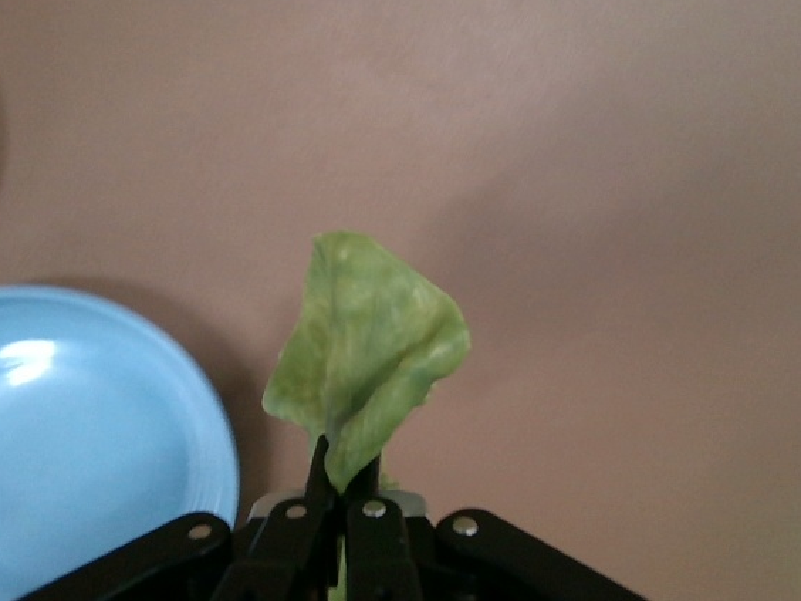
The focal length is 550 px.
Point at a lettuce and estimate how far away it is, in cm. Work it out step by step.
Pixel: (377, 334)
Endpoints: (283, 418), (414, 271)
Size in pixels = sqrt((414 - 283)^2 + (418 - 271)^2) = 197 px
Real size: about 5.5 cm
Distance from the camera = focal length * real size / size in pixels = 550 * 5.5 / 197 = 15.4 cm
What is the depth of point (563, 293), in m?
0.316
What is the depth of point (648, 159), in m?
0.317
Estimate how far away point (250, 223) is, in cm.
29.1
